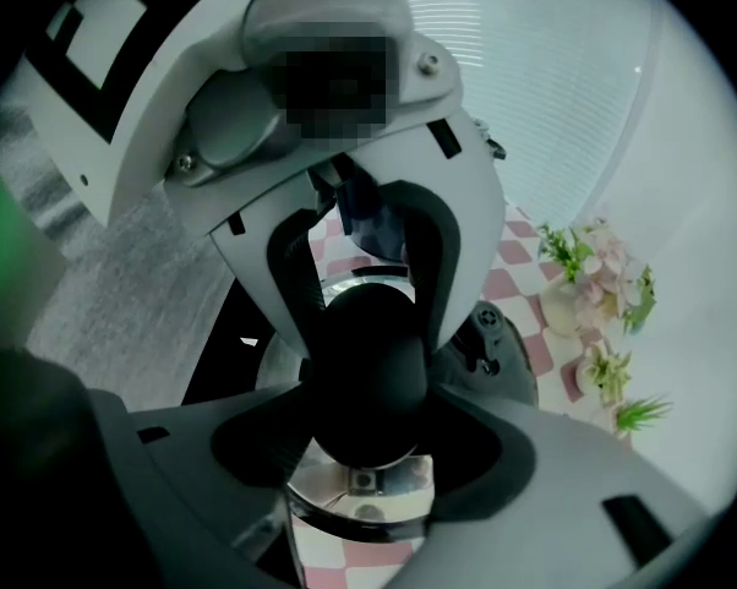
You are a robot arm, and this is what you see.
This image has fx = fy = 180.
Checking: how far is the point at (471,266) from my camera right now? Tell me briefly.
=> Depth: 0.08 metres.
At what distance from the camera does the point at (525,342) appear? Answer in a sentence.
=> It's about 0.23 metres away.
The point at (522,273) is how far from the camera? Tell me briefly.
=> Around 0.30 metres.
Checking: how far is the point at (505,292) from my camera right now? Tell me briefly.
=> Approximately 0.28 metres.
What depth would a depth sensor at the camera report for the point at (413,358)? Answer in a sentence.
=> I'd say 0.09 metres.
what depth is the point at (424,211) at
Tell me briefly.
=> About 0.07 metres from the camera.
